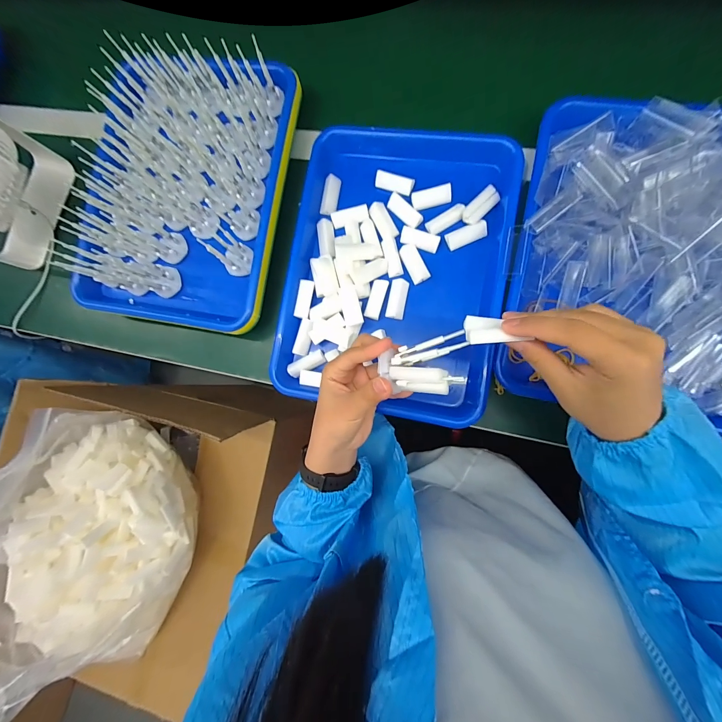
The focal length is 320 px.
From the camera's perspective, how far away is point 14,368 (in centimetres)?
73.8

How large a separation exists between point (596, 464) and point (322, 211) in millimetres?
390

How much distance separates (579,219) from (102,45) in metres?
0.566

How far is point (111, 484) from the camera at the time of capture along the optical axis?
1.739 feet

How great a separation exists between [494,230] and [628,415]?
24.7cm

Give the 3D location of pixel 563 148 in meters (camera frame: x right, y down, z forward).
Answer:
(0.217, -0.228, 0.339)

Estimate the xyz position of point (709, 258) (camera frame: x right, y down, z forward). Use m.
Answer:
(0.342, -0.101, 0.310)

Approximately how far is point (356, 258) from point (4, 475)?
1.454 feet

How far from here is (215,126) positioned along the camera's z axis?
39.0 centimetres

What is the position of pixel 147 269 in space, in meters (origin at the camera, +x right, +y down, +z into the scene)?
(-0.259, -0.111, 0.383)

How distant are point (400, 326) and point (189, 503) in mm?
519

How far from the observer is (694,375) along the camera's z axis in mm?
320

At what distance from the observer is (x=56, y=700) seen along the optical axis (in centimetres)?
110.7

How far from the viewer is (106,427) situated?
0.536m

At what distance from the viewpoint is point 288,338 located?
15.16 inches

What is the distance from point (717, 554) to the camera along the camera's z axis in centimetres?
24.9

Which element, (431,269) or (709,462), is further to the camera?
(431,269)

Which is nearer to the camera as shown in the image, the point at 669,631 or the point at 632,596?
the point at 669,631

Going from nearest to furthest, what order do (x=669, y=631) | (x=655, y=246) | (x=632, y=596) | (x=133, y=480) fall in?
(x=669, y=631), (x=632, y=596), (x=655, y=246), (x=133, y=480)

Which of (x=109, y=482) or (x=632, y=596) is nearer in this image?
(x=632, y=596)

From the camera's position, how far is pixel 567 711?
161mm

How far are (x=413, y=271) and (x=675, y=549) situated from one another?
1.122 feet

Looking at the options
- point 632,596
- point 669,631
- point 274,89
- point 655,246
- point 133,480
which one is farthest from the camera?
point 133,480
